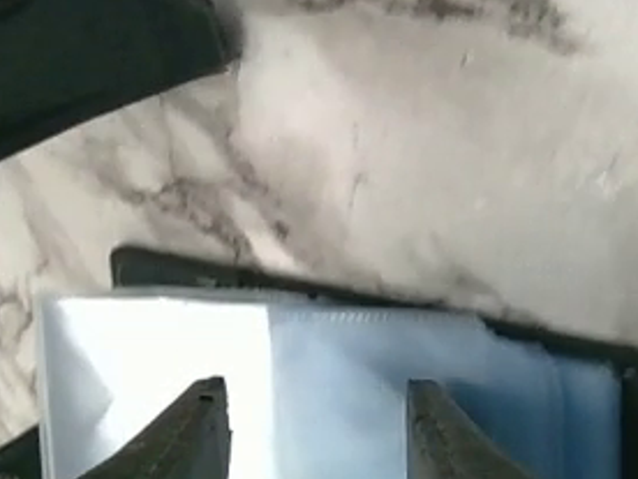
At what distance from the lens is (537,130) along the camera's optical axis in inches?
5.30

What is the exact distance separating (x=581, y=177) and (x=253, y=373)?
84mm

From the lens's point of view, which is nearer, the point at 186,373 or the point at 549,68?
the point at 549,68

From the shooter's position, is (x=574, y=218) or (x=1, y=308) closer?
(x=574, y=218)

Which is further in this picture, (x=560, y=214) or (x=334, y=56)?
(x=334, y=56)

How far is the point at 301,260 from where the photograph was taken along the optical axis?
0.18m

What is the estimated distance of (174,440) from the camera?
11.4 centimetres

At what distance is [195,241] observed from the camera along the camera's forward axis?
8.33 inches

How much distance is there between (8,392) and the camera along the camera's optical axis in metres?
0.33

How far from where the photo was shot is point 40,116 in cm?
16.8

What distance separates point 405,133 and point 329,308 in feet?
0.12

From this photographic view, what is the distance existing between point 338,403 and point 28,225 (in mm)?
153

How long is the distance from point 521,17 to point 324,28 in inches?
1.68

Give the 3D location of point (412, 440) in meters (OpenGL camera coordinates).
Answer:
(0.014, -0.030, -0.133)

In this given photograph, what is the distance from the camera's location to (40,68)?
0.544ft

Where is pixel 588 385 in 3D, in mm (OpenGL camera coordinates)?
(39, -21, -128)

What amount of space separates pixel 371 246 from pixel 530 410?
4.8 cm

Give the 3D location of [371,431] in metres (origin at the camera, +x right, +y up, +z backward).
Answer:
(0.009, -0.034, -0.158)

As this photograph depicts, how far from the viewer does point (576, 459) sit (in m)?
0.13

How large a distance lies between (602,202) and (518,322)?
1.04 inches

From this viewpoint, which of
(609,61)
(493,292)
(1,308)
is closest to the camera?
(609,61)

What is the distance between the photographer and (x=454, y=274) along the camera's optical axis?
15.4 centimetres

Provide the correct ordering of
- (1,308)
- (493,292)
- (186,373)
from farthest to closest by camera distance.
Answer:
(1,308) > (186,373) > (493,292)
